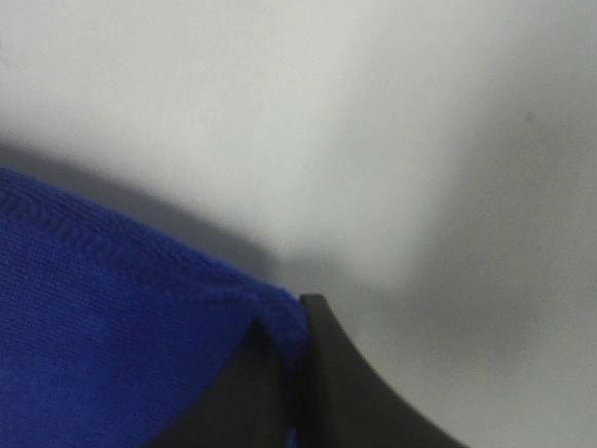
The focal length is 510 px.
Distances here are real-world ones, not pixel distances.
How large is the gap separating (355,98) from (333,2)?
0.084 ft

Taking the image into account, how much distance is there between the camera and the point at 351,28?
0.136 m

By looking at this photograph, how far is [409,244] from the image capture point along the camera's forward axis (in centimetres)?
14.3

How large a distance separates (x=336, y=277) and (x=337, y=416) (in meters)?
0.074

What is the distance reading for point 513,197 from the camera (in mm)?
139

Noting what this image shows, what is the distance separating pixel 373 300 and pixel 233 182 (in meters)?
0.051

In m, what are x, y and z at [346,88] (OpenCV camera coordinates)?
(0.013, -0.036, 0.138)

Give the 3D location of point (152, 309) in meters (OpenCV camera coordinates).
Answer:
(-0.038, 0.022, 0.133)

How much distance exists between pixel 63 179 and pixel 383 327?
100 millimetres

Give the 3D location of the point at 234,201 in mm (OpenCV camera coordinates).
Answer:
(-18, -6, 145)

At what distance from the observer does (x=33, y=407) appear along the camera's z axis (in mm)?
142

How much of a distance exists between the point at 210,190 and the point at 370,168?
4.5 cm

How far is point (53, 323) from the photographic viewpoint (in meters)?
0.136

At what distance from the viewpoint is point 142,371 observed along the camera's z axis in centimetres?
13.8

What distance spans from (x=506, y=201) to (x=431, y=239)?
22mm

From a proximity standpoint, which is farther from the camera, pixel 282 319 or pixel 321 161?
pixel 321 161

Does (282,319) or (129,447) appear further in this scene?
(129,447)

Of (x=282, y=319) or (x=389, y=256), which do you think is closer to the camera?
(x=282, y=319)

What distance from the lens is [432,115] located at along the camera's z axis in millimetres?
137

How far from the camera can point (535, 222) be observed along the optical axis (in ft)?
0.457

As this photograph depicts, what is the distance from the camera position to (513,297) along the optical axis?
0.142m
